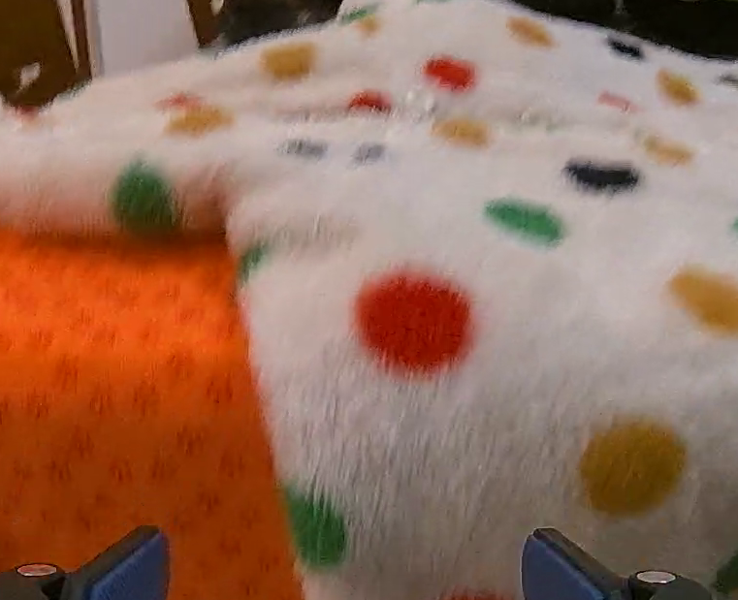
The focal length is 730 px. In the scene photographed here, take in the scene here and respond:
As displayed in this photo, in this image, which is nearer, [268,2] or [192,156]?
[192,156]

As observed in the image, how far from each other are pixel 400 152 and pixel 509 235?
8.8cm

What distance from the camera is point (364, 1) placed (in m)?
0.527

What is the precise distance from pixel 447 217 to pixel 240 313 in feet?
0.282

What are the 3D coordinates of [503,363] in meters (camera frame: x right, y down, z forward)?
(0.041, 0.019, 0.220)

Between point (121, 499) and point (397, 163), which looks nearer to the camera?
point (121, 499)

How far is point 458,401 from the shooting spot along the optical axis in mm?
216

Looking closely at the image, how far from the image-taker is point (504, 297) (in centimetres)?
23.5

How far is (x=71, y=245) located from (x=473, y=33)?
0.295 meters

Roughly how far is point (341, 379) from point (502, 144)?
0.639 ft

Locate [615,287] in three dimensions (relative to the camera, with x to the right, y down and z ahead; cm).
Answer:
(8.7, -0.5, 24.8)

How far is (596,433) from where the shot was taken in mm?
215

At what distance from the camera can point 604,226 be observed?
0.953 ft

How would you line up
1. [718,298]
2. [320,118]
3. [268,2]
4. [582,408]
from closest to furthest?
[582,408] < [718,298] < [320,118] < [268,2]

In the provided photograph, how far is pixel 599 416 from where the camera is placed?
0.705 ft

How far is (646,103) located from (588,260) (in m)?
0.267

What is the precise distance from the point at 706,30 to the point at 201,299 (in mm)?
698

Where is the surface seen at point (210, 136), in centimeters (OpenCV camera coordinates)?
(-6.9, -7.3, 31.0)

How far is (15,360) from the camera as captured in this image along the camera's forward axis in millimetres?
254

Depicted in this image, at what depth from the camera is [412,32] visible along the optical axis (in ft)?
1.512

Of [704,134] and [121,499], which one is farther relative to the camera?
[704,134]

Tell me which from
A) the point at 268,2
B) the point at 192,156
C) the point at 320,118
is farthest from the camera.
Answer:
the point at 268,2

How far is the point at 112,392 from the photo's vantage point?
0.824ft
